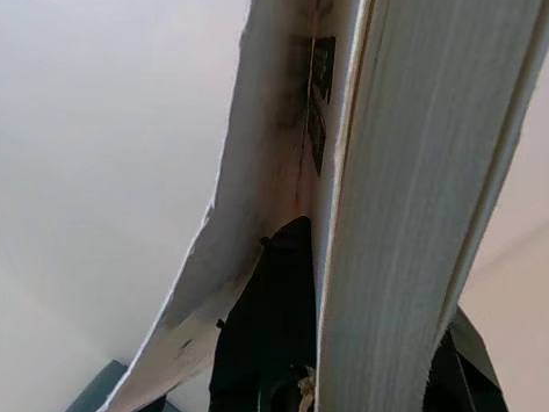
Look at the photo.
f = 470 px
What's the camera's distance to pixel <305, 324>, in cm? Approximately 7.2 centimeters.
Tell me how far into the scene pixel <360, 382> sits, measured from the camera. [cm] Approximately 6.3 centimeters.
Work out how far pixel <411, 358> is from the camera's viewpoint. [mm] Approximately 62 millimeters.
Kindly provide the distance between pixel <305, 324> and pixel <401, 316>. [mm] Approximately 16 millimeters.
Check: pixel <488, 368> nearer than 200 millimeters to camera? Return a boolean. True
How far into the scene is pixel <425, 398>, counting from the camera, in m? Approximately 0.070 meters.
